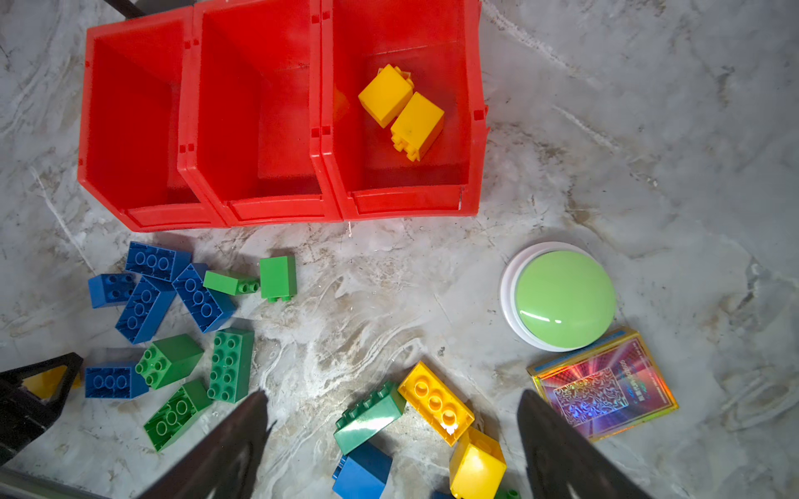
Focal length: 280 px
Q: Is the blue brick at 137,324 narrower than 9 centimetres or not?
Options: Yes | No
A: Yes
Q: Someone wants to drag the blue brick at 137,324 to the green brick at 381,408. Do they drag it right or left in the picture?
Options: left | right
A: right
Q: Can you tell me if the yellow brick at 387,94 is too wide for a gripper that opens to 6.6 centimetres?
Options: Yes | No
A: No
Q: To get the blue brick at 137,324 over to the yellow brick at 387,94, would it have to go right or left in the image?
Options: right | left
A: right
Q: Tell me whether the blue brick at 137,324 needs to go down or up in the image to reach the green brick at 381,408.
Options: up | down
A: down
Q: To land on the yellow brick at 387,94, should the green brick at 381,408 move up or down on screen?
Options: down | up
A: up
